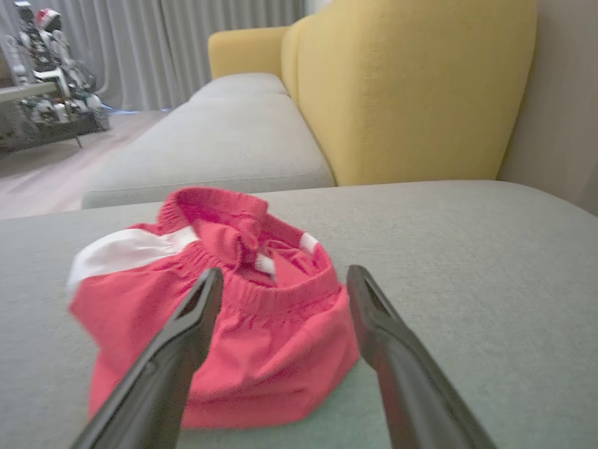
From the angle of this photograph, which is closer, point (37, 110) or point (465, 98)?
point (465, 98)

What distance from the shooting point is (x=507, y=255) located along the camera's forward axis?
31.8 centimetres

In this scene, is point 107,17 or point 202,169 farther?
point 107,17

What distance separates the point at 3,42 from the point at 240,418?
390.5cm

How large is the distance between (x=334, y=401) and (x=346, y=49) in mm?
582

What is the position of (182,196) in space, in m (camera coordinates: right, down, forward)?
(-0.086, -0.021, 0.227)

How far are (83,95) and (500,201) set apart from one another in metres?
3.192

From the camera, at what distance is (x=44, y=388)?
19.9 cm

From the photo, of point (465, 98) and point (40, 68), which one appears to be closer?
point (465, 98)

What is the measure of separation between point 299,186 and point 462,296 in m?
0.442

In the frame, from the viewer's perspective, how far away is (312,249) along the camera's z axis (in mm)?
261

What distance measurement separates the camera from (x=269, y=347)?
0.569 feet

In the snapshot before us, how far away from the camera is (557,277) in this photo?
0.954 ft

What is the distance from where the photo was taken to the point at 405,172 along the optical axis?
1.963ft

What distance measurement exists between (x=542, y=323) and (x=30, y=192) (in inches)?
80.95

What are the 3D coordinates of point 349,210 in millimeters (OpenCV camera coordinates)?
(64, -17, 398)

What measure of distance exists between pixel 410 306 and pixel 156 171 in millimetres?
597

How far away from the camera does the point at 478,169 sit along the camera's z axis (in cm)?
60.3

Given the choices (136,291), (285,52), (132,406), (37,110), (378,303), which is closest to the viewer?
(132,406)

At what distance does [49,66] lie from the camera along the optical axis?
224.3cm

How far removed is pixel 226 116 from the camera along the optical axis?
3.263 feet

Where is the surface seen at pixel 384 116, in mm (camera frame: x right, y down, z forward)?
(147, -185, 546)

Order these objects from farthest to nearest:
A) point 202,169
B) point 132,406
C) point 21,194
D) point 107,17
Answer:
1. point 107,17
2. point 21,194
3. point 202,169
4. point 132,406
